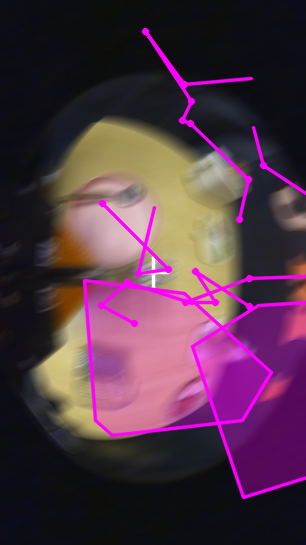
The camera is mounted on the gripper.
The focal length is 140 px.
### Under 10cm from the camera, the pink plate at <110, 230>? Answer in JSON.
{"estimate": false}

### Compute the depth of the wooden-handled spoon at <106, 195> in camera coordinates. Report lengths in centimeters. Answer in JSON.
{"estimate_cm": 23.7}

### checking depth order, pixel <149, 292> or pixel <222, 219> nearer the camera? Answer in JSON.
{"estimate": "pixel <149, 292>"}

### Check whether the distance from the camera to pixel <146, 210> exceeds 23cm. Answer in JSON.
{"estimate": true}

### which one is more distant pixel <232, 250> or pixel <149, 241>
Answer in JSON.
{"estimate": "pixel <232, 250>"}

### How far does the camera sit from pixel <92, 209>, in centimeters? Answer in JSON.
{"estimate_cm": 24.6}

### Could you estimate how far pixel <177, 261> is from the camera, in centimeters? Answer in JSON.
{"estimate_cm": 35.5}

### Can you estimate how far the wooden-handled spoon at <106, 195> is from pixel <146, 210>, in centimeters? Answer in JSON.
{"estimate_cm": 11.1}

